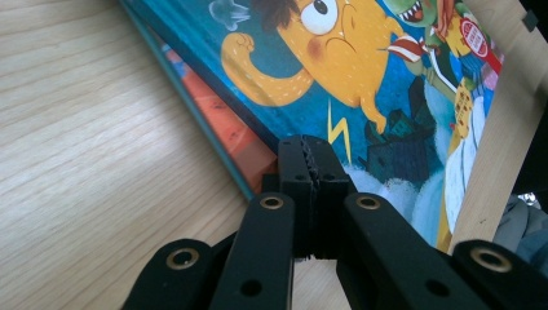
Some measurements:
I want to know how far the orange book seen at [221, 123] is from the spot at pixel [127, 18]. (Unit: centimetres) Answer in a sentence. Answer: A straight line from the orange book seen at [221, 123] to the spot at pixel [127, 18] would be 6.7 cm long.
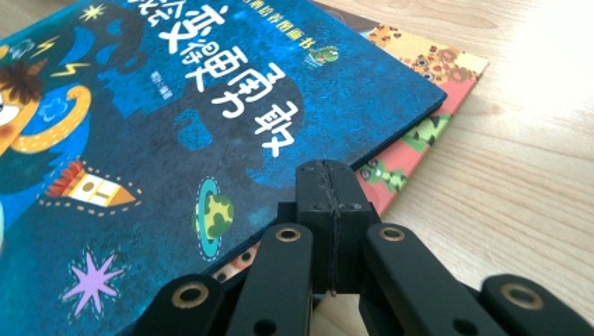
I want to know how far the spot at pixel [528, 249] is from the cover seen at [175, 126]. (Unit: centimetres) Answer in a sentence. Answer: A straight line from the spot at pixel [528, 249] to the cover seen at [175, 126] would be 14.3 cm long.
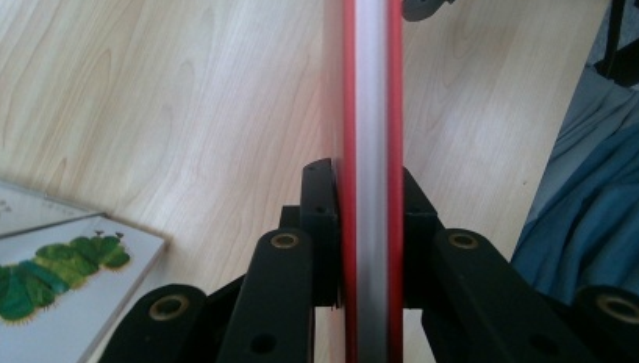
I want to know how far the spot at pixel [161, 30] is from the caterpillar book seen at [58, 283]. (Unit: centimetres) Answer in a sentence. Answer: A straight line from the spot at pixel [161, 30] to the caterpillar book seen at [58, 283] would be 21.1 cm long.
